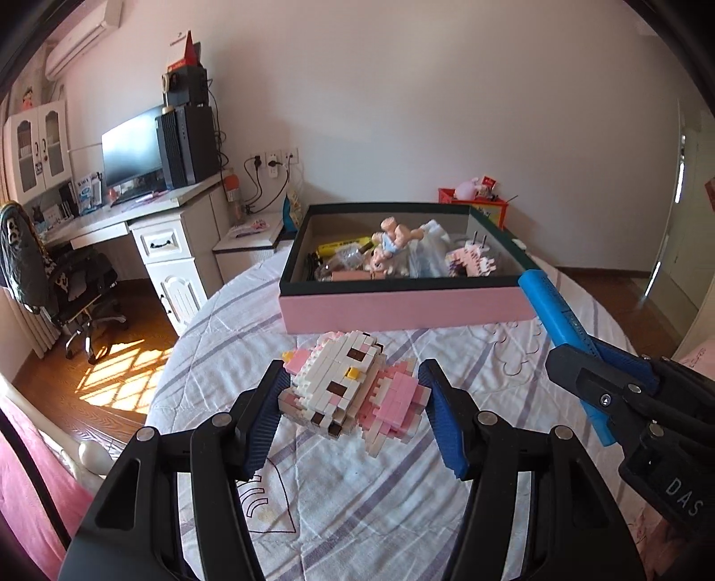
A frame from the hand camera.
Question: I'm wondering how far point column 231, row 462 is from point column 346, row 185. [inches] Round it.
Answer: 56 in

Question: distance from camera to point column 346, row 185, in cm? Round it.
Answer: 135 cm

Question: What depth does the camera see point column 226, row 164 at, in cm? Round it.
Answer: 125 cm

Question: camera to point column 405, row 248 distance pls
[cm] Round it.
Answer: 28 cm

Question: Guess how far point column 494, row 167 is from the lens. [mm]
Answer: 1270 mm

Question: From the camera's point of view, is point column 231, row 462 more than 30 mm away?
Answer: Yep

